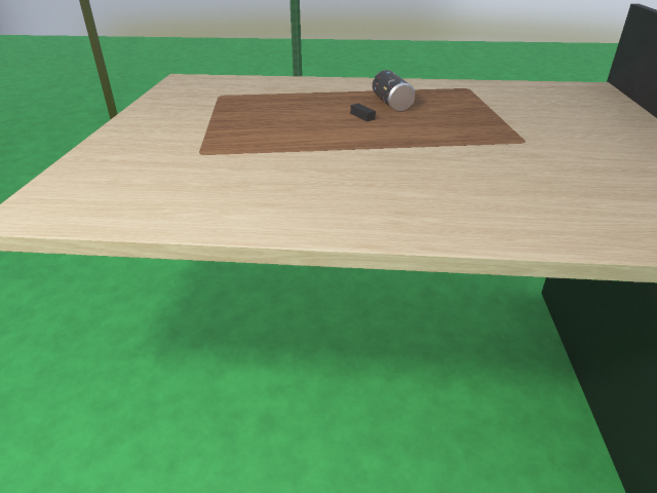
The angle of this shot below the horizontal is 34°.
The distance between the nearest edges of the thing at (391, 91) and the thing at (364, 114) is 5.0 cm.
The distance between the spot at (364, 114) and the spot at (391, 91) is 8.4 cm.
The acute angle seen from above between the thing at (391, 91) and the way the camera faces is 14°.
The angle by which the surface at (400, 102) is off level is 90°.
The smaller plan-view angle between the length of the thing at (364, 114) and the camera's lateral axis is 57°.
